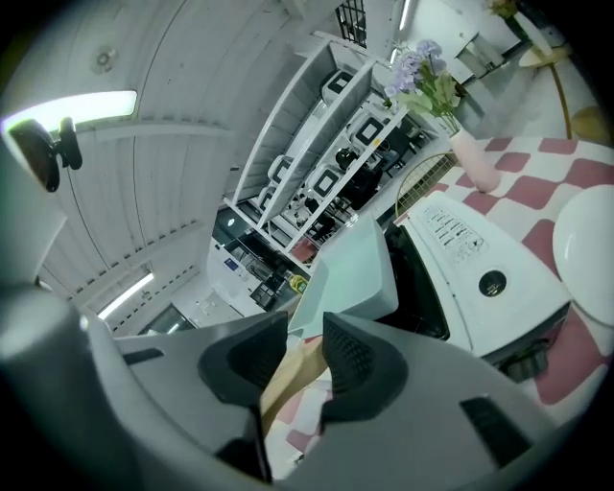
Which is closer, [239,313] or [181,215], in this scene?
[181,215]

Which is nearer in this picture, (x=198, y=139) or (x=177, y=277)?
(x=198, y=139)

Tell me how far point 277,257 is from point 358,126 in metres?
4.996

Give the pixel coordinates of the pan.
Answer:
(351, 272)

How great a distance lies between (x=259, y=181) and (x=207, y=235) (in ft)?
7.294

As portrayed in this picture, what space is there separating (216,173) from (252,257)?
3.430 metres

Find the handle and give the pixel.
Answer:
(288, 370)

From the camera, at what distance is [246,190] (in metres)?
1.588

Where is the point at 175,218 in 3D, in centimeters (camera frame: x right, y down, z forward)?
(-227.1, -43.3, 200.0)

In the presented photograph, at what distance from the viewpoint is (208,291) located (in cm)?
354.0

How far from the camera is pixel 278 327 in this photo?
0.298 feet

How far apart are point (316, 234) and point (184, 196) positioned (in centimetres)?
254.2

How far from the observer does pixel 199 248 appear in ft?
10.525

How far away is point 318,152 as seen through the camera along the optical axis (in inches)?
54.64

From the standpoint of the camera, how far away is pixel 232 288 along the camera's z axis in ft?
12.951

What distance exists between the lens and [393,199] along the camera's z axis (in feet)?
3.323

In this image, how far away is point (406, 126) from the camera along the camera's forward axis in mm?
1199

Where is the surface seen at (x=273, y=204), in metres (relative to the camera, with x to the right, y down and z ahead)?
(-0.323, -0.387, 1.421)

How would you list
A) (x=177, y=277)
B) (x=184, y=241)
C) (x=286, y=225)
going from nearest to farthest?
1. (x=184, y=241)
2. (x=177, y=277)
3. (x=286, y=225)
